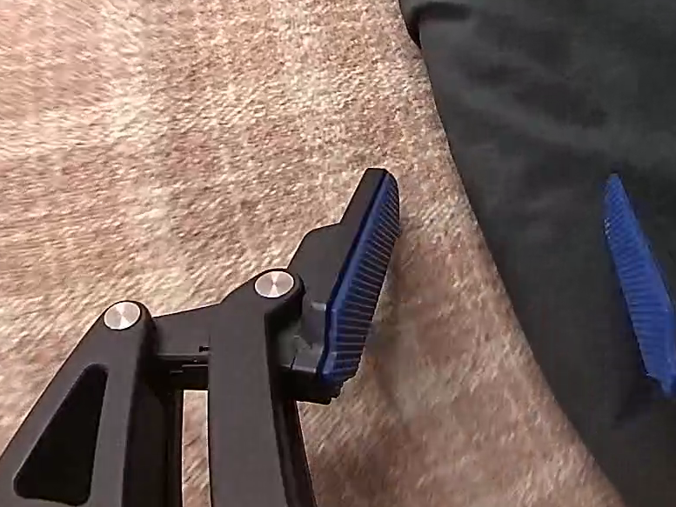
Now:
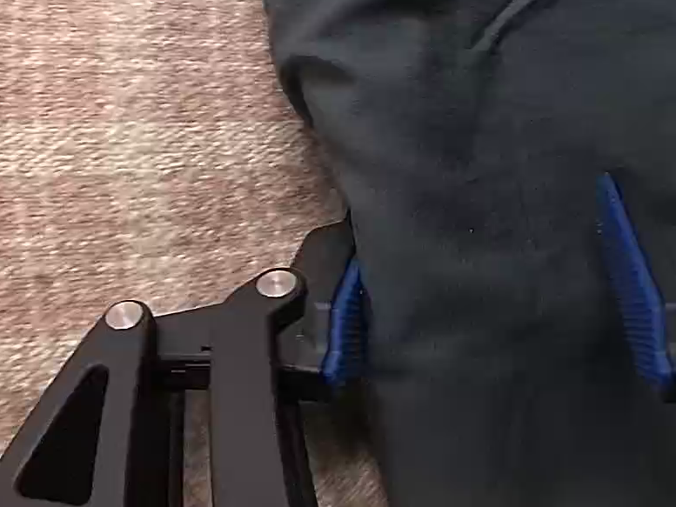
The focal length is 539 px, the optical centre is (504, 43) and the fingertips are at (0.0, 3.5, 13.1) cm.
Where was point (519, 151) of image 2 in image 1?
[610, 50]
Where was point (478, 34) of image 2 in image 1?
out of view
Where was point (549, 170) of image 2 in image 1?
[635, 68]
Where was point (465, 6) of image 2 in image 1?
out of view
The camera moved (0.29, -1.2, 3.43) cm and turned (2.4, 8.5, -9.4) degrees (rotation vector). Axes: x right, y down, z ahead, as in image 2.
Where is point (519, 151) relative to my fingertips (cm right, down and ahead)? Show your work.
Match in image 1: (610, 50)
Lens distortion: small
With the camera's turn undone = (610, 50) rotated by (-2.4, -8.5, 9.4) degrees = (525, 83)
Disparity in y = 83 - 151 = -68 px
Pixels from centre = 83 - 43 = 40 px
Depth = (focal length * move down - pixels from centre * move ahead) / disparity = (539 * (-1.2) - 40 * 3.43) / (-68) = (-646.8 - 137.2) / (-68) = -784 / (-68) = 11.5 cm
Right of the camera = (x - centre x) * depth / focal length = (519 - 504) * 11.5 / 539 = 0.3 cm
Down from the camera = (y - centre y) * depth / focal length = (151 - 43) * 11.5 / 539 = 2.3 cm
Offset = (right, down, depth) - fingertips = (0.3, 2.3, 11.5) - (0.0, 3.5, 13.1) = (0.3, -1.2, -1.6) cm
Between the fingers? maybe
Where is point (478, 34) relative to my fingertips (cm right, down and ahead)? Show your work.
Match in image 1: out of view, so can't triangulate
Estimated depth: about 12.0 cm
Right of the camera = (x - centre x) * depth / focal length = (478 - 504) * 12.0 / 539 = -0.6 cm
Down from the camera = (y - centre y) * depth / focal length = (34 - 43) * 12.0 / 539 = -0.2 cm
Offset = (right, down, depth) - fingertips = (-0.6, -0.2, 12.0) - (0.0, 3.5, 13.1) = (-0.6, -3.7, -1.1) cm
Between the fingers? no
